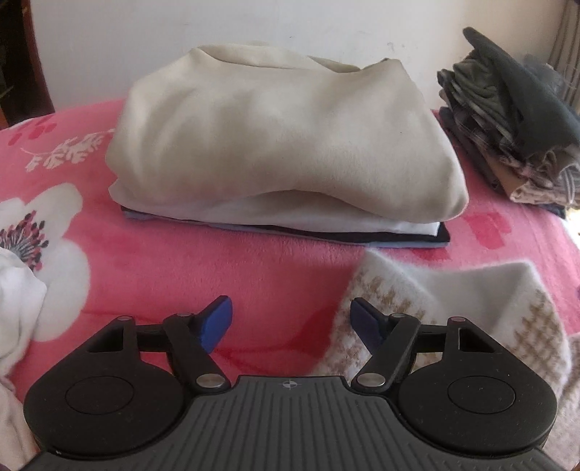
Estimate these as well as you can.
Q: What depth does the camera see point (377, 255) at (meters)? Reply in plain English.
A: The distance between the lens and point (377, 255) is 0.161 meters.
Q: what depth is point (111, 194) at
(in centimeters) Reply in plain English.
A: From the viewpoint of this photo, point (111, 194) is 17.8 centimeters away.
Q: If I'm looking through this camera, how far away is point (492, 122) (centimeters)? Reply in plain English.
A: Measured from the camera, point (492, 122) is 22.6 centimeters away.
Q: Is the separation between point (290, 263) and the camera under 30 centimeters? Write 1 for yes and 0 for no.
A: 1
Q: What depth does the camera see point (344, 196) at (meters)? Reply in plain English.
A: From the lens, point (344, 196) is about 0.165 meters away.
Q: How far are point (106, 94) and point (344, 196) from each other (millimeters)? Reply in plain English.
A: The real-world distance between point (106, 94) and point (344, 196) is approximately 1363 millimeters.
